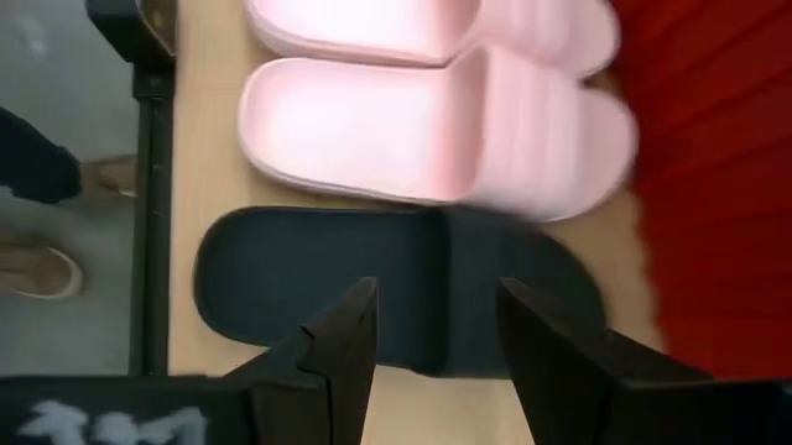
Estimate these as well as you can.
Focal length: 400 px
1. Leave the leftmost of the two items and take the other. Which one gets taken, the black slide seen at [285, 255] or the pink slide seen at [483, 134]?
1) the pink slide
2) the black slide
1
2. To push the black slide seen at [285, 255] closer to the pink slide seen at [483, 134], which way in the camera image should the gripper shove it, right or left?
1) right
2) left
1
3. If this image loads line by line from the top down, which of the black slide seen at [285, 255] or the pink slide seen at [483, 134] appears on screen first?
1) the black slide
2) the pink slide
2
